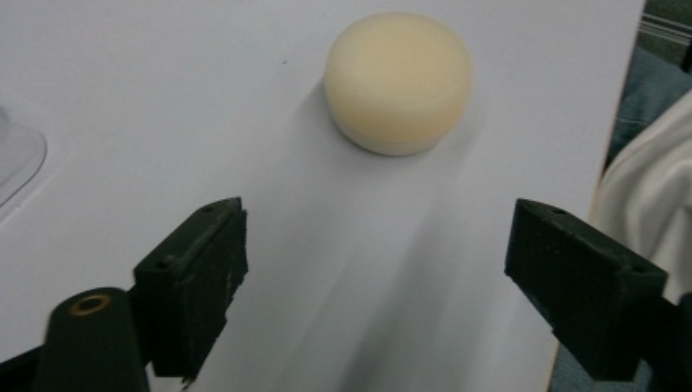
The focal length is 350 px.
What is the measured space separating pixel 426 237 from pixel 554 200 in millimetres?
64

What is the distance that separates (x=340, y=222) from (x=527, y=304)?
8.4 centimetres

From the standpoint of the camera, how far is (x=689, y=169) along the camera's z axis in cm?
22.9

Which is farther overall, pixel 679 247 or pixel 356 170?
pixel 679 247

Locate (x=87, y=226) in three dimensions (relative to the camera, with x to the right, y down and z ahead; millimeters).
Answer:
(-116, 14, 158)

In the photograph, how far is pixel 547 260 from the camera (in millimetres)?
80

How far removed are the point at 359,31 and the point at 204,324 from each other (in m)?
0.14

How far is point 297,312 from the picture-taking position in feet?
0.46

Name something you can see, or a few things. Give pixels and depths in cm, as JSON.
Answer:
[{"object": "soap", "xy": [399, 80], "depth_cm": 14.6}]

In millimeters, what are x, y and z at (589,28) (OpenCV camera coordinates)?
(151, -102, 215)

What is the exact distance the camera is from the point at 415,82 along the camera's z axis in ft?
0.48

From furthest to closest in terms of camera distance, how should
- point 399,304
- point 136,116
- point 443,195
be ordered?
point 136,116 → point 443,195 → point 399,304

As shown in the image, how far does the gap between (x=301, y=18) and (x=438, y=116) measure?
12.5 cm

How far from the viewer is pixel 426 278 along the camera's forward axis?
0.484 ft

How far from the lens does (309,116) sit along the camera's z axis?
18.4 cm

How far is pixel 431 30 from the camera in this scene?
159 millimetres

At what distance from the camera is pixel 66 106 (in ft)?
0.62

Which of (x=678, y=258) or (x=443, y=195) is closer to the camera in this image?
(x=443, y=195)
